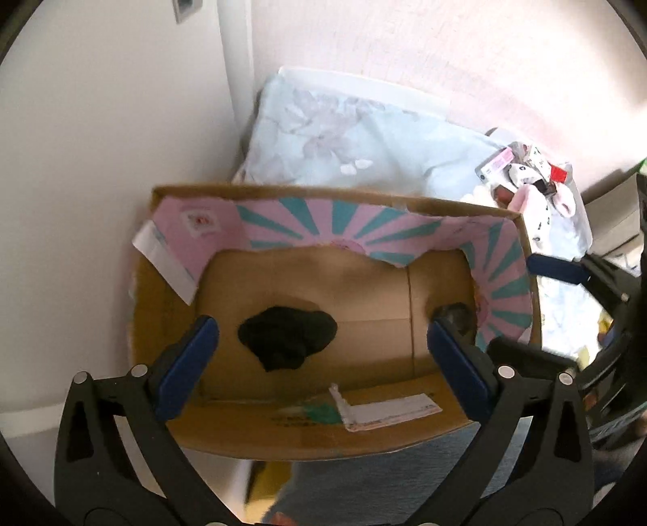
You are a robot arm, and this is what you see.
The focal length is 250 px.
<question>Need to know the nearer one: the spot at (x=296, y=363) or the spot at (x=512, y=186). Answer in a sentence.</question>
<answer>I'd say the spot at (x=296, y=363).</answer>
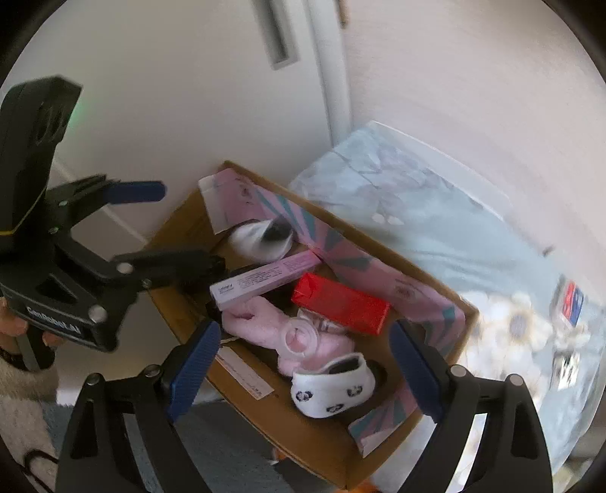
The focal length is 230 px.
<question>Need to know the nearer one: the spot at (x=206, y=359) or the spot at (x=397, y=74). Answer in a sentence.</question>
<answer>I'd say the spot at (x=206, y=359).</answer>
